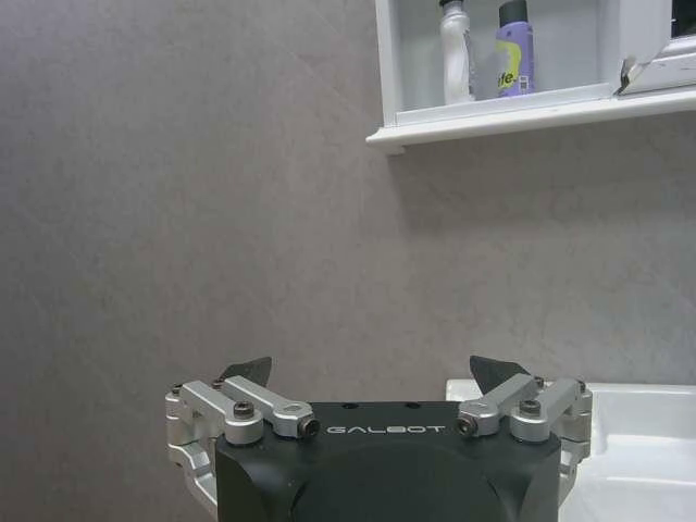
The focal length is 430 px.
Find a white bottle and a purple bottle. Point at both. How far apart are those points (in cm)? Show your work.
White bottle: at (455, 24), depth: about 55.4 cm
Purple bottle: at (513, 37), depth: about 53.1 cm
Offset in the image plane: about 7.4 cm
Depth offset = 55.4 - 53.1 = 2.3 cm
Straight-line distance = sqrt(offset in the image plane^2 + depth offset^2) = sqrt(7.4^2 + 2.3^2) = 7.7 cm
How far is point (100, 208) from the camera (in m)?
0.859
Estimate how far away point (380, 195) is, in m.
0.683
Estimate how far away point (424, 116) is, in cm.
55.5
